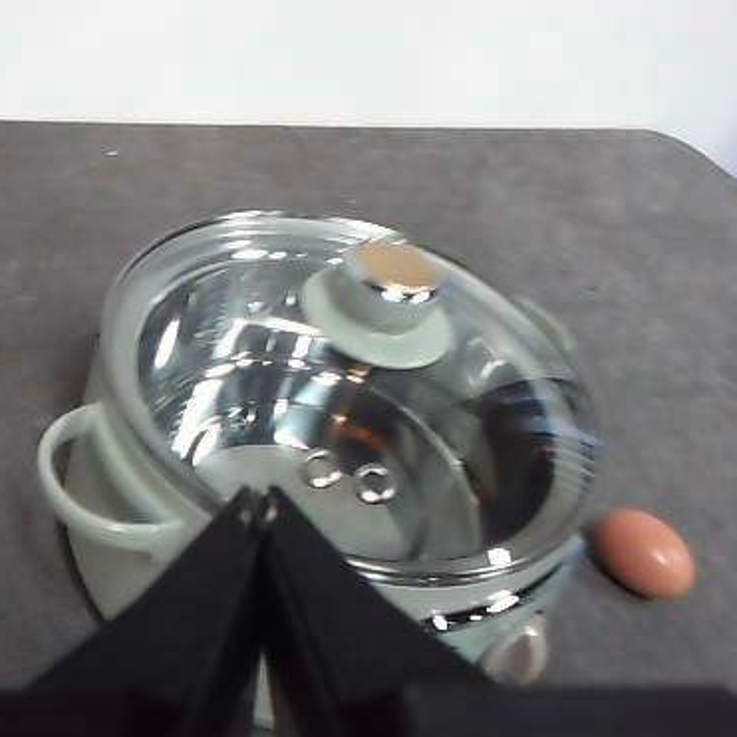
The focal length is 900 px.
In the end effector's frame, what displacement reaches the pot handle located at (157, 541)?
3.8 centimeters left, 12.3 centimeters down, 18.0 centimeters forward
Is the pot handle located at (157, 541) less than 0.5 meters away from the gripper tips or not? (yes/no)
yes
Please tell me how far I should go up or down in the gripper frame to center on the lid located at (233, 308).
8.6 centimeters down
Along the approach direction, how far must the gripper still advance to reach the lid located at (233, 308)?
34.7 centimeters
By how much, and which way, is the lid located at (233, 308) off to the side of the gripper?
1.4 centimeters left
